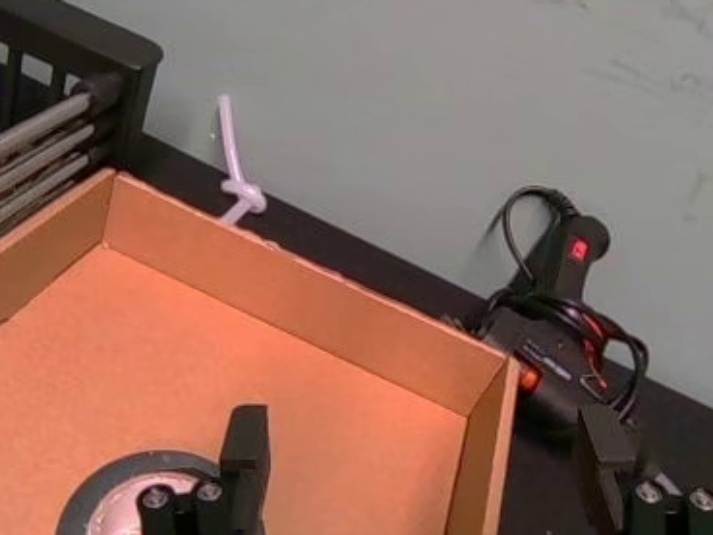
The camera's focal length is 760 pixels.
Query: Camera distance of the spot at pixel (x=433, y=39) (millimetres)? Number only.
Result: 373
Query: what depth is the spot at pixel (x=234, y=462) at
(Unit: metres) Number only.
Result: 0.167
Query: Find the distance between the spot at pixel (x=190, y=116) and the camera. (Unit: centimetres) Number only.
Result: 44.0
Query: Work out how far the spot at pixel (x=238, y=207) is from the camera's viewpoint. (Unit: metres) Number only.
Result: 0.406
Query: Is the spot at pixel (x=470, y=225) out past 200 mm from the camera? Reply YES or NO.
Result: YES.
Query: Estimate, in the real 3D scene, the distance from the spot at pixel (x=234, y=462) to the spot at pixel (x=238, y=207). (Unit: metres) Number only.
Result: 0.252
